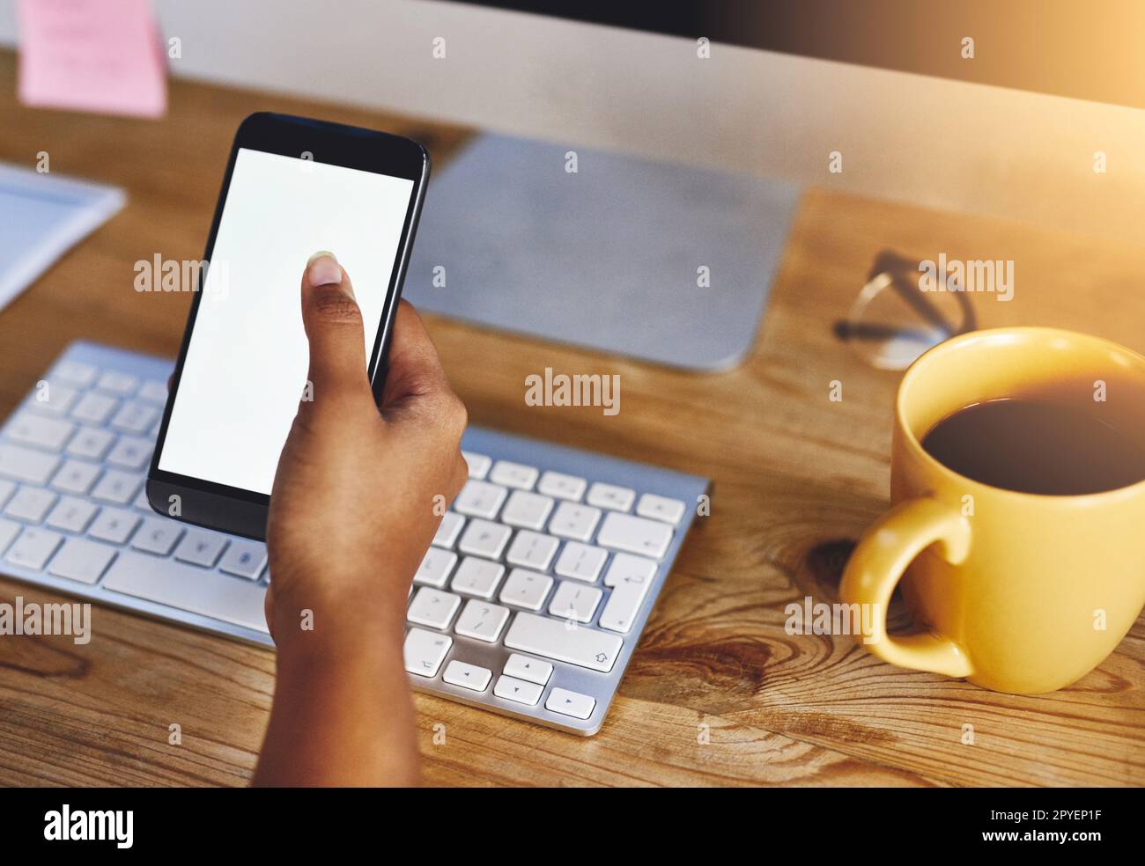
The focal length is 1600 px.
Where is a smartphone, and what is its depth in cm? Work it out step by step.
Pixel: (263, 305)
Edge pixels: (184, 518), (353, 127)
Apparent size = sqrt((353 - 184)^2 + (518 - 127)^2) = 426 px
True size ≈ 15.0 cm
Distance from the camera = focal length * true size / apparent size = 1600 * 15.0 / 426 = 56.3 cm
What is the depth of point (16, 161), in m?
0.794
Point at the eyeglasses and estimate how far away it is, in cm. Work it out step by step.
Pixel: (901, 315)
Edge pixels: (835, 325), (970, 304)
Apparent size = sqrt((970 - 835)^2 + (325 - 304)^2) = 137 px
True size ≈ 5.8 cm
Distance from the camera = focal length * true size / apparent size = 1600 * 5.8 / 137 = 67.7 cm
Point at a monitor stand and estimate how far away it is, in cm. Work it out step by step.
Pixel: (600, 252)
Edge pixels: (418, 231), (775, 269)
Apparent size = sqrt((775 - 418)^2 + (269 - 231)^2) = 359 px
True size ≈ 15.9 cm
Distance from the camera = focal length * true size / apparent size = 1600 * 15.9 / 359 = 70.9 cm
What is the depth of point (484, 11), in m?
0.633
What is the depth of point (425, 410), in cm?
53.4
